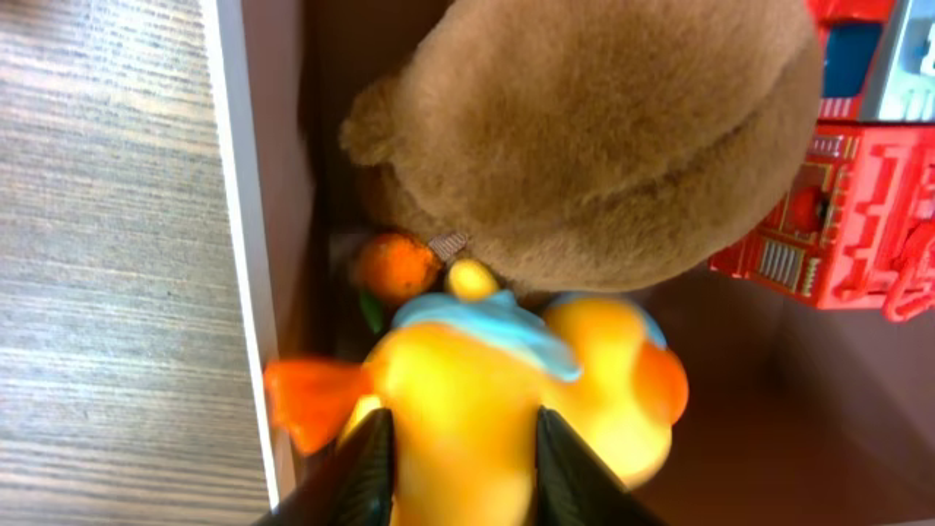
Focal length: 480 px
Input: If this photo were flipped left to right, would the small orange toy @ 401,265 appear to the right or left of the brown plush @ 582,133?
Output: right
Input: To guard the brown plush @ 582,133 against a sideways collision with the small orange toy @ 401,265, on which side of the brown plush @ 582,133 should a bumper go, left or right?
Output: left
